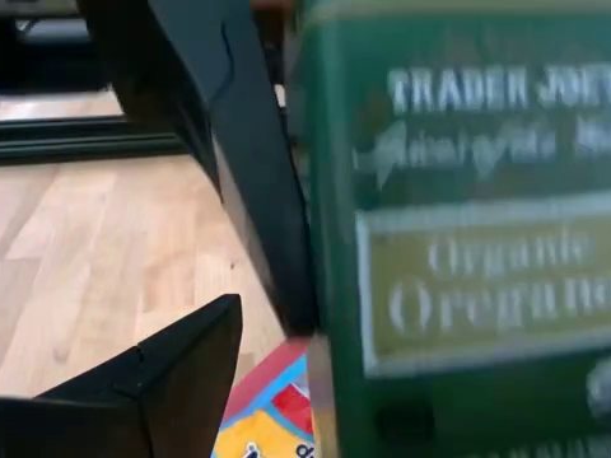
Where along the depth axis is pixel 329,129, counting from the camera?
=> approximately 4.6 cm
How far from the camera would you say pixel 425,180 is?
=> approximately 4.8 cm
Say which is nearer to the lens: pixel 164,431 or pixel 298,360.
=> pixel 164,431
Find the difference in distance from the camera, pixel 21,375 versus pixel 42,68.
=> approximately 19.4 cm
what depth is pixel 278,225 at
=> approximately 6.2 cm
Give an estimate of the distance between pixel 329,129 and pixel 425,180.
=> approximately 1.3 cm
